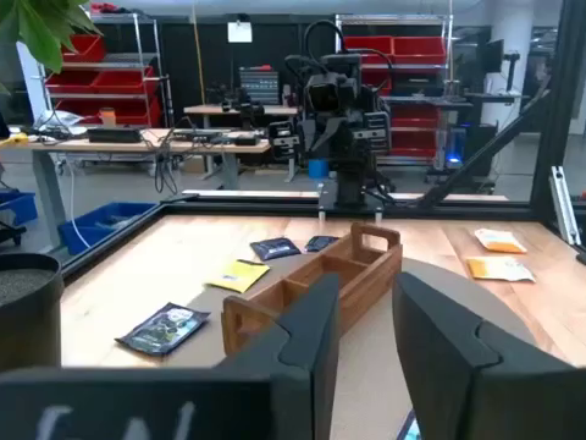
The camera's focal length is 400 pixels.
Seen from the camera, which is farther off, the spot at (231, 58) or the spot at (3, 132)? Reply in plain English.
Probably the spot at (231, 58).
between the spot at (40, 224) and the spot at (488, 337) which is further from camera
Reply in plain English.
It's the spot at (40, 224).
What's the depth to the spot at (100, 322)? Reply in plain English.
The camera is 45cm from the spot at (100, 322).
